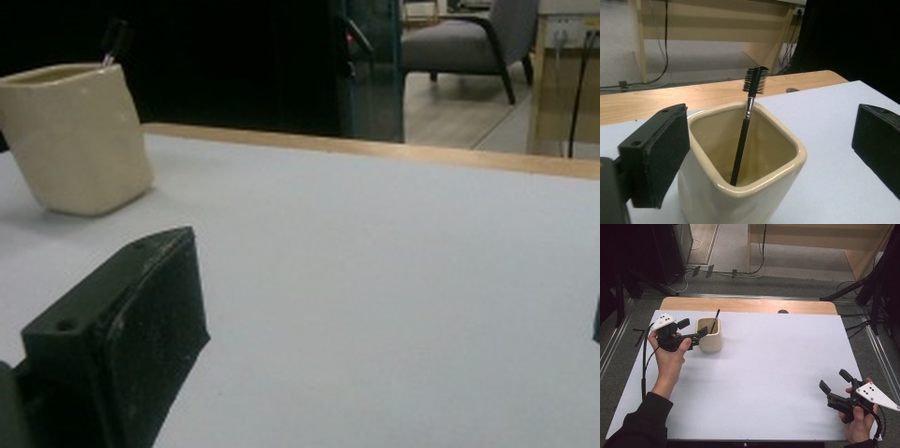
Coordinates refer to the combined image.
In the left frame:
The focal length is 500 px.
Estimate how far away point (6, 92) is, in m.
0.36
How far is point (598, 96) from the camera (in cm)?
142.9
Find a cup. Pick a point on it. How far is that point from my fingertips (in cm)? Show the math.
Where the fingertips would meet: at (404, 295), depth ≈ 11.2 cm
Cup: at (70, 135), depth ≈ 37.5 cm
Forward = object depth - fingertip depth = 37.5 - 11.2 = 26.3 cm
Right of the fingertips ≈ -23.3 cm
Down from the fingertips ≈ -10.6 cm
Straight-line distance = √(forward² + right² + down²) = √(26.3² + (-23.3)² + (-10.6)²) = 36.7 cm
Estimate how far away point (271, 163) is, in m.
0.50
